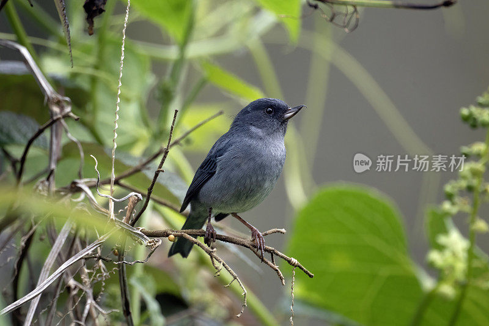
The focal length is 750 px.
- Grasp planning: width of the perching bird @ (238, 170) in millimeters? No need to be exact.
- 46 millimetres.
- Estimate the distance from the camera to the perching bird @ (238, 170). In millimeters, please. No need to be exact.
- 455 millimetres.
